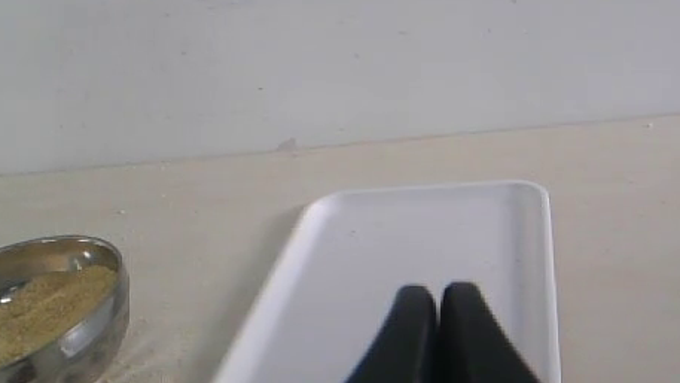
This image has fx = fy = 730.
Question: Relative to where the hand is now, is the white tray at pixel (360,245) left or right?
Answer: left

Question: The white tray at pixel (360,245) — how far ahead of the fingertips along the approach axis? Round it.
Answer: ~0.39 m

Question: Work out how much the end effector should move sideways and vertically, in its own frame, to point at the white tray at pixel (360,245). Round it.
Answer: left: 0.06 m, down: 0.19 m

